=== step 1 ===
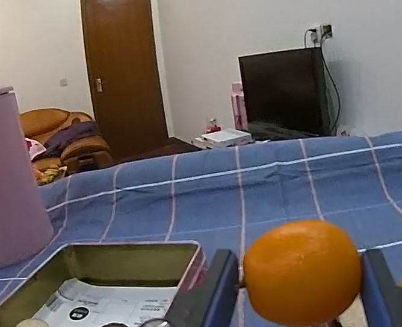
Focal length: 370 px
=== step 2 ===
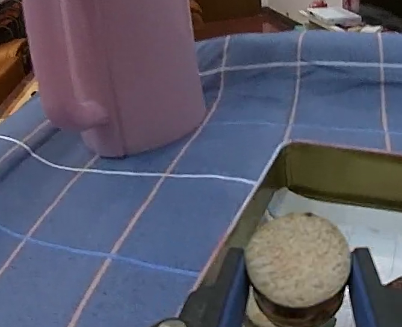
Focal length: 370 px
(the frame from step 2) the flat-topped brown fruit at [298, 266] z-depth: 0.1 m
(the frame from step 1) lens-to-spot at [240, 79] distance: 2.7 m
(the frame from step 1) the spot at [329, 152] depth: 0.5 m
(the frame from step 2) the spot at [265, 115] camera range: 0.4 m
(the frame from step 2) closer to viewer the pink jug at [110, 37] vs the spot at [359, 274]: the spot at [359, 274]
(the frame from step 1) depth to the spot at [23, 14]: 3.7 m
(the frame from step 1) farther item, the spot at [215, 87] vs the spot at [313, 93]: the spot at [215, 87]
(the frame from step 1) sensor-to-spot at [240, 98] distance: 2.4 m
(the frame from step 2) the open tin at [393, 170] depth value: 0.2 m
